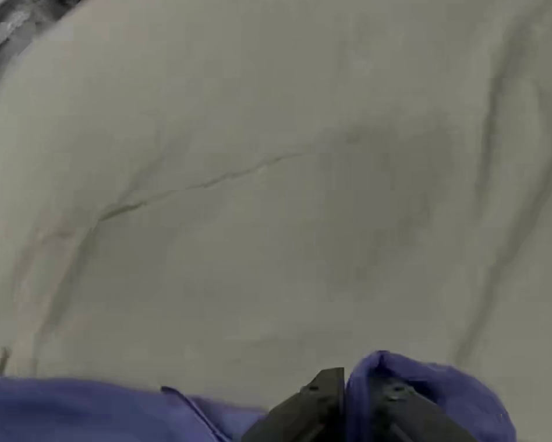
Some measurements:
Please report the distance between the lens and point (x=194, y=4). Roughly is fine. 481 millimetres
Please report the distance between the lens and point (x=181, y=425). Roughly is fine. 206 millimetres
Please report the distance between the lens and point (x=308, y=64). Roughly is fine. 308 millimetres
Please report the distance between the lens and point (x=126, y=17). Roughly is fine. 587 millimetres
